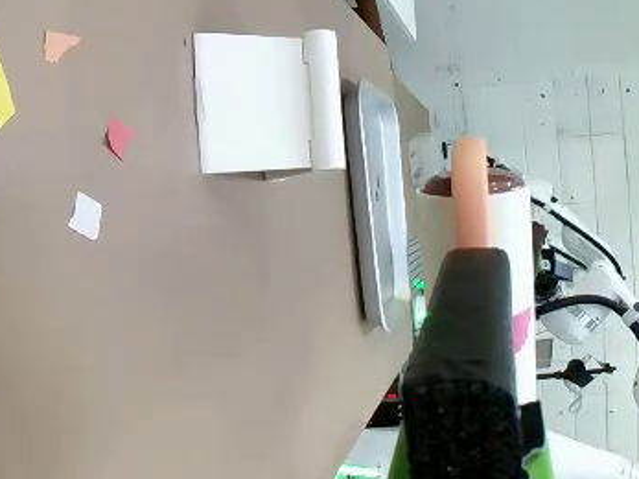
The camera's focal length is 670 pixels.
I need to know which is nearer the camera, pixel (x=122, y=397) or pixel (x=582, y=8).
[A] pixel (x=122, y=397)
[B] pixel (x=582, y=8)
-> [A] pixel (x=122, y=397)
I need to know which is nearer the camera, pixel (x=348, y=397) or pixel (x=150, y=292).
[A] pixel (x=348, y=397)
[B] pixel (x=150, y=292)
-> [B] pixel (x=150, y=292)
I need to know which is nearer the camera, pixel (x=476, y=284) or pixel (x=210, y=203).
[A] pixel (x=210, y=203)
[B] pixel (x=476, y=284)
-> [B] pixel (x=476, y=284)
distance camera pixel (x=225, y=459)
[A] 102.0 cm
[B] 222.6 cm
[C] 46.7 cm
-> [C] 46.7 cm
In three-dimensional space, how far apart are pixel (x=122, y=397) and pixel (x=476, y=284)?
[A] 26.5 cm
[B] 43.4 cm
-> [A] 26.5 cm
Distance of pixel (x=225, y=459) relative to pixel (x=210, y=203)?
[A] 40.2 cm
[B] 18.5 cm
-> [B] 18.5 cm
